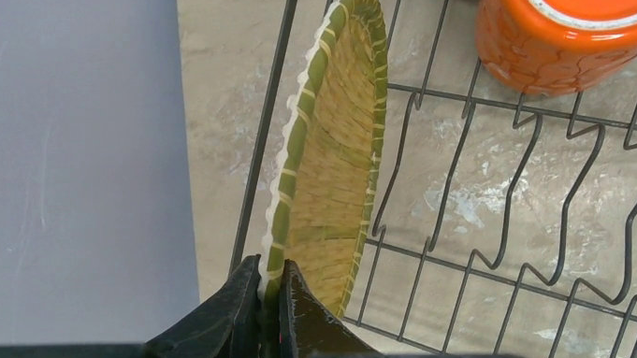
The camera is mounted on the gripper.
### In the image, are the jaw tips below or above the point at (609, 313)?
Above.

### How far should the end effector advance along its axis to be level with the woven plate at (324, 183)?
About 4.1 centimetres.

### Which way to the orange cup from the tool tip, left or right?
Right.

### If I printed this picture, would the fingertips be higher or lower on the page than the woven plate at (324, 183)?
Lower.

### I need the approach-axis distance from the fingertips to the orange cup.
About 8.8 centimetres.

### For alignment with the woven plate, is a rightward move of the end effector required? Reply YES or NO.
YES.

